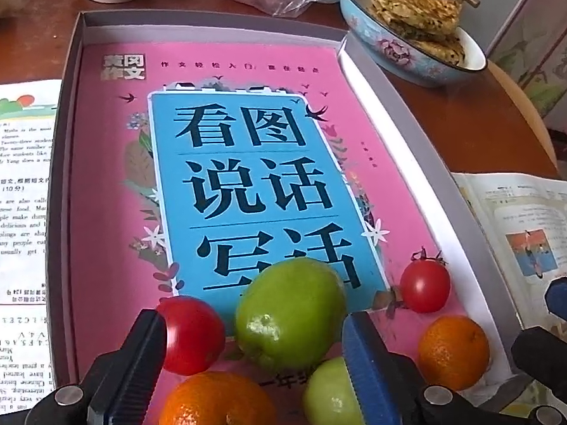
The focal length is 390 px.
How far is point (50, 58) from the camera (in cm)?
25.8
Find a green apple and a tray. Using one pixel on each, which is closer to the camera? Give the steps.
Green apple: pixel (291, 315), depth ≈ 14.5 cm
Tray: pixel (63, 190), depth ≈ 17.6 cm
Depths: 14.5 < 17.6
Closer: green apple
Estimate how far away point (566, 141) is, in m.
2.099
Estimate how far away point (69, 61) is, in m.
0.204
